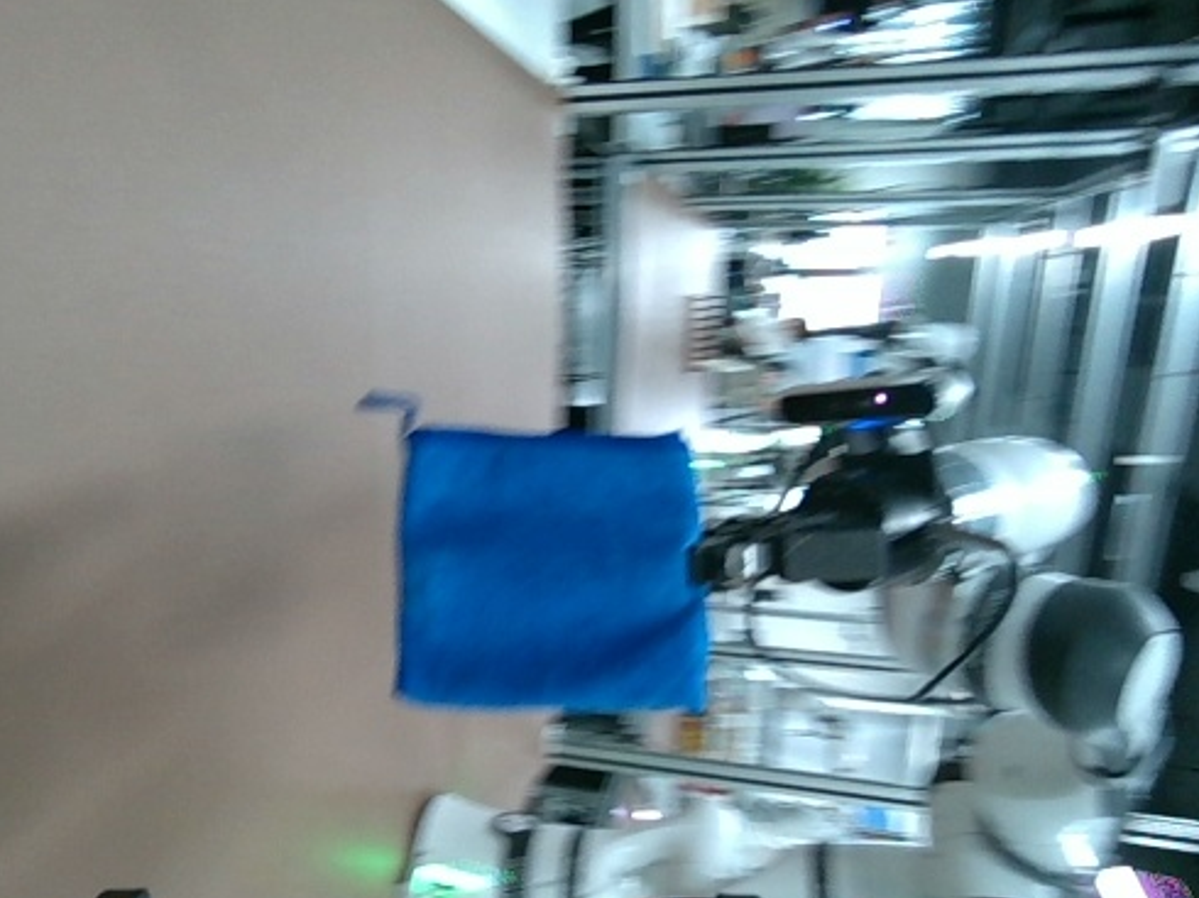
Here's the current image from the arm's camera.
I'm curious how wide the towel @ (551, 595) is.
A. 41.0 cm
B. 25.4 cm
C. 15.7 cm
C
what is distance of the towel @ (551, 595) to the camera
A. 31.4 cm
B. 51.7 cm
B
